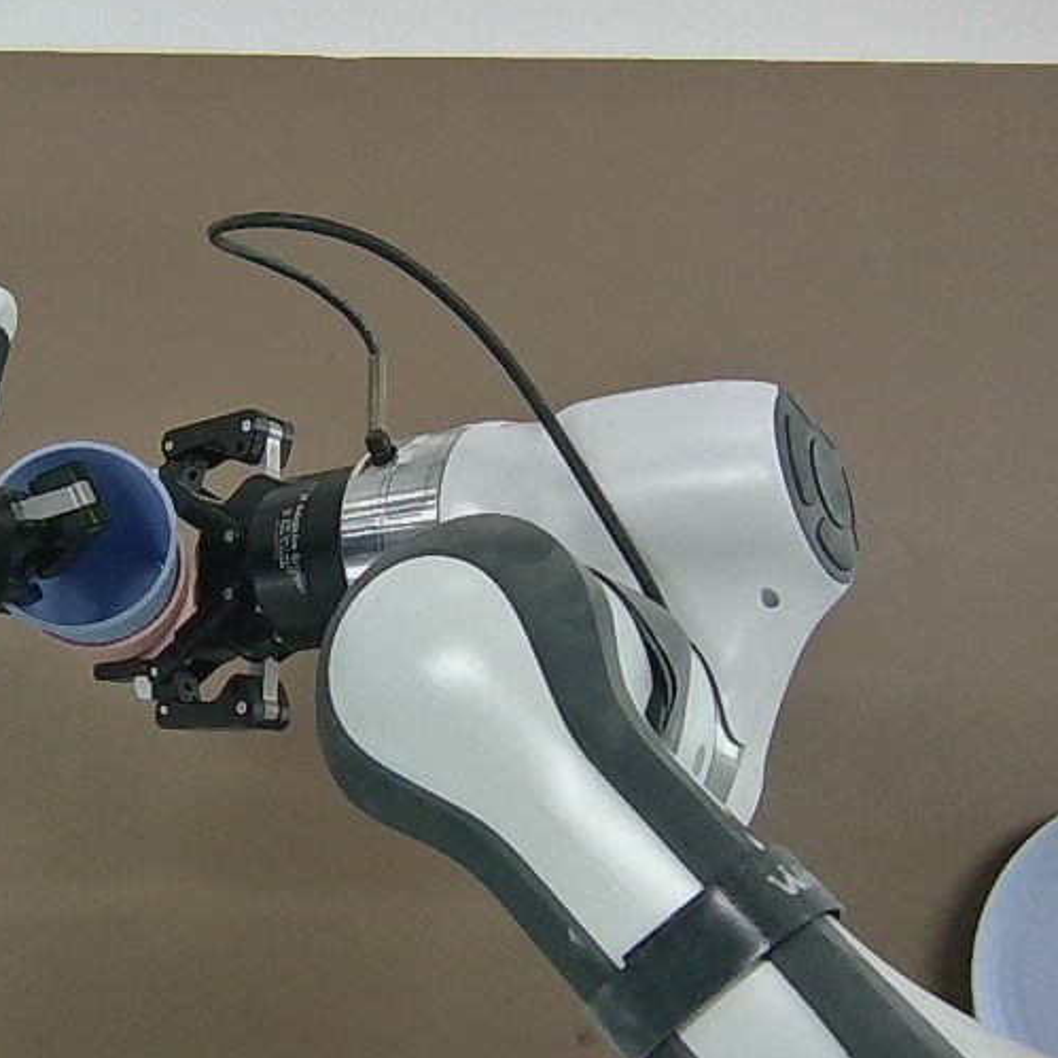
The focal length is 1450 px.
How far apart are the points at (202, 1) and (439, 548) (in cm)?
63.0
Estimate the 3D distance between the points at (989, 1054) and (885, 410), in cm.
61.2
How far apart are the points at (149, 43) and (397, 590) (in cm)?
61.2
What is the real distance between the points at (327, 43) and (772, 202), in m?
0.292
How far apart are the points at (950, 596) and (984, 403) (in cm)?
12.2
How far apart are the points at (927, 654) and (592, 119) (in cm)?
38.2
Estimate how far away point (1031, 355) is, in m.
0.882
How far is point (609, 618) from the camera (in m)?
0.426
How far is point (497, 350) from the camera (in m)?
0.889
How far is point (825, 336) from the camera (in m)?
0.885
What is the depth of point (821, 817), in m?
0.849
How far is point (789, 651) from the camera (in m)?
0.486
